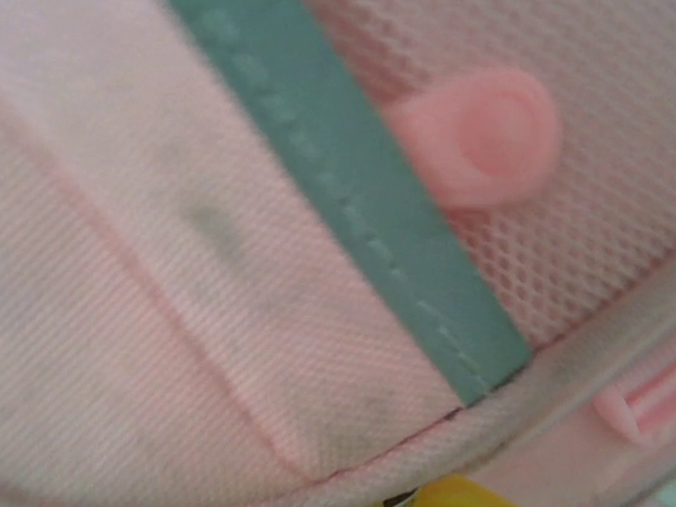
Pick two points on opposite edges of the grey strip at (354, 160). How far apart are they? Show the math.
True size ~ 1.2 cm
Endpoints: (306, 196), (391, 135)
Apparent size = sqrt((391 - 306)**2 + (196 - 135)**2) = 105 px
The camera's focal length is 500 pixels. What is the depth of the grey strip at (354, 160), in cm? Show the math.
Depth = focal length * true size / apparent size = 500 * 1.2 / 105 = 5.7 cm
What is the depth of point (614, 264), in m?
0.062
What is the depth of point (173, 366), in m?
0.055
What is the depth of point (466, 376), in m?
0.062
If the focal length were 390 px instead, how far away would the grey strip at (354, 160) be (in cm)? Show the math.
Depth = focal length * true size / apparent size = 390 * 1.2 / 105 = 4.5 cm
